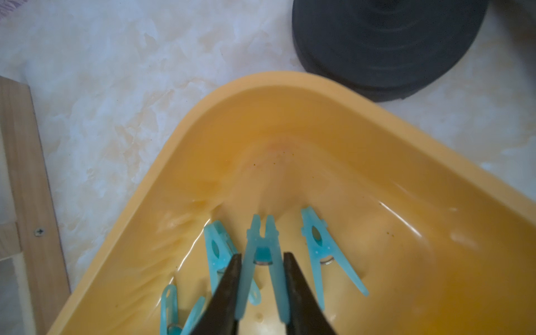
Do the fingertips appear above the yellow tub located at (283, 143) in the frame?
no
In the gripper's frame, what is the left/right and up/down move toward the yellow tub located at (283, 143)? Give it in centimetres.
1.4 to the right; 4.1 up
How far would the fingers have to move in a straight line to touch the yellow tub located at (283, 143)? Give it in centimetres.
7.1
